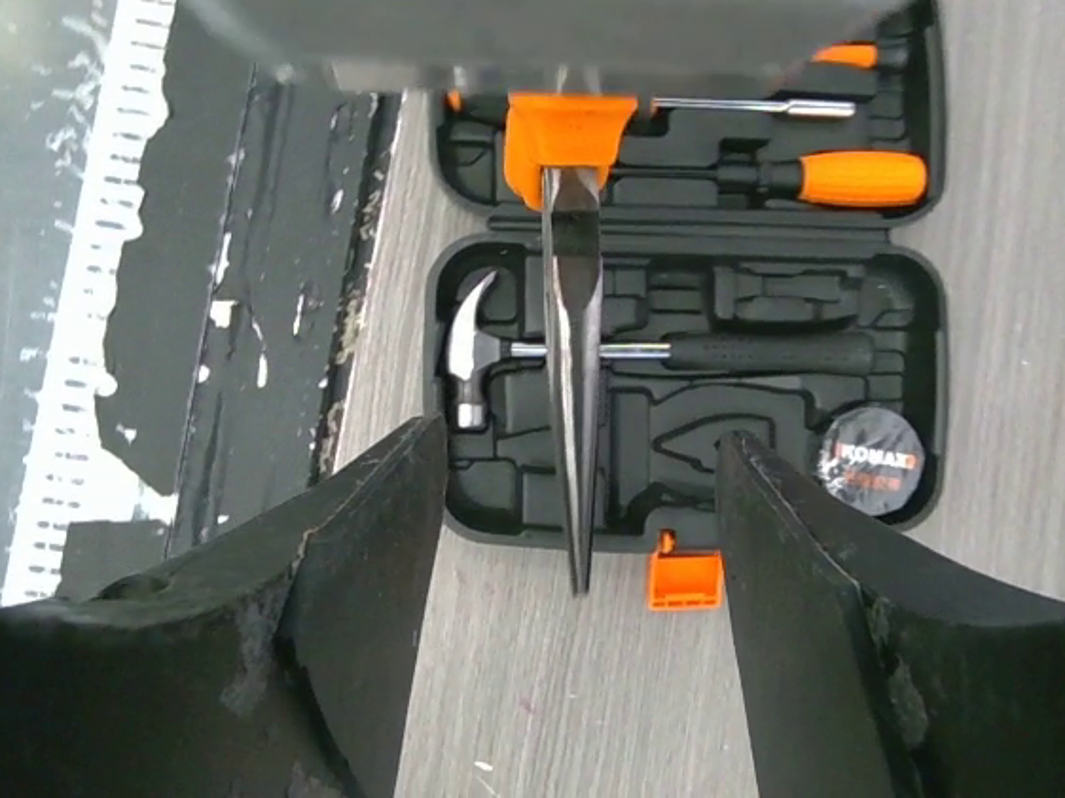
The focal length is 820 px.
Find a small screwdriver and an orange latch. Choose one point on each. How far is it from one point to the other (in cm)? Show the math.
Small screwdriver: at (848, 177), depth ≈ 39.9 cm
Orange latch: at (563, 129), depth ≈ 14.3 cm
Gap across the image ≈ 13.7 cm
Depth gap = 39.9 - 14.3 = 25.6 cm
Straight-line distance = √(gap across the image² + depth gap²) = √(13.7² + 25.6²) = 29.0 cm
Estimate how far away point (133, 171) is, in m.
0.388
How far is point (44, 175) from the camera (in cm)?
38.3
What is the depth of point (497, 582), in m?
0.406
